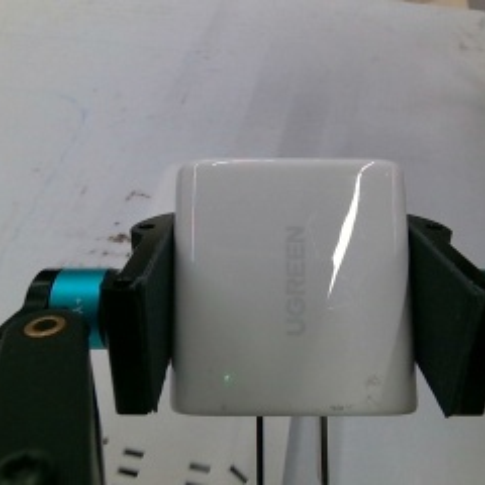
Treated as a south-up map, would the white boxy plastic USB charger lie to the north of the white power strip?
no
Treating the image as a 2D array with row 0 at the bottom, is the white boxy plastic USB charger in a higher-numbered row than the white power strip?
yes
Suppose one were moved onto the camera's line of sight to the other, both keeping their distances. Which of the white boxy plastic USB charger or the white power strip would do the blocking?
the white boxy plastic USB charger
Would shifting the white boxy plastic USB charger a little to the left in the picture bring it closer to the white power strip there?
yes
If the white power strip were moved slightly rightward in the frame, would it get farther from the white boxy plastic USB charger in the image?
no
